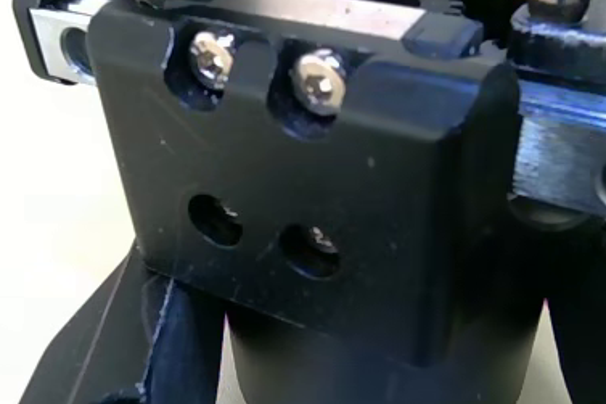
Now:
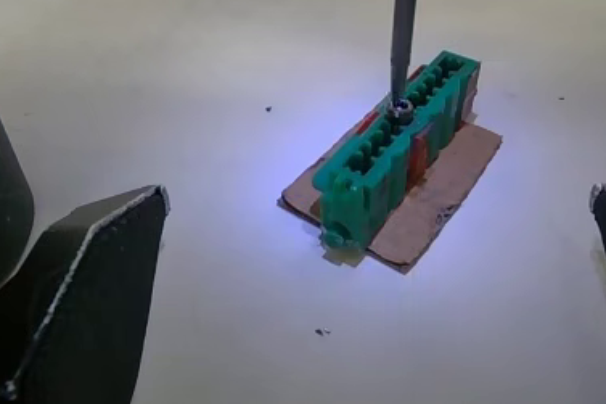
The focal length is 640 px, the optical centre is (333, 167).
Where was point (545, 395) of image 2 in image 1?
out of view
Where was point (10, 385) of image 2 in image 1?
on the gripper
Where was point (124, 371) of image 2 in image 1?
on the gripper
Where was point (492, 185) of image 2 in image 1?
out of view
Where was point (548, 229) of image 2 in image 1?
out of view
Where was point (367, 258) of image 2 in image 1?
out of view
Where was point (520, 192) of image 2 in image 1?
out of view
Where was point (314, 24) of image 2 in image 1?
out of view
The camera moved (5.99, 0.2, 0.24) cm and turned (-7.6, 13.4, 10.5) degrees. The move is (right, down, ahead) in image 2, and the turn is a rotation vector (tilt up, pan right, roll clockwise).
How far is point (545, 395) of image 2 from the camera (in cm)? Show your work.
Same point in image 1: out of view, so can't triangulate
Depth by eye ≈ 9.1 cm
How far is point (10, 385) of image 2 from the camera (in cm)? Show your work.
Same point in image 1: it moves with the camera, so can't triangulate
Depth by eye ≈ 5.8 cm
